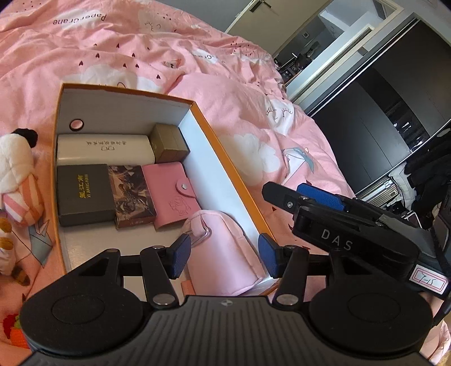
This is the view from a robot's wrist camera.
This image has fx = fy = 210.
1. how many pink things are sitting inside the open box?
there are two pink things inside the box.
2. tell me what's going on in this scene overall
an open box with a white inside and tan edges sits on rumpled pink fabric, holding some dark boxy items and some pink ones. black gripper parts cover the bottom and right of the view, and a few white and orange things are partly visible at the left edge.
3. For this image, determine the depth of the white case at (104, 149).
About 270 mm
4. How wide is the small brown box at (169, 144) where the fingers would close on it?
About 55 mm
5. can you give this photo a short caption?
a black gripper reaching over an open box of small items on pink fabric.
6. Calculate the distance from the small brown box at (169, 144) to the black box at (84, 194).
About 153 mm
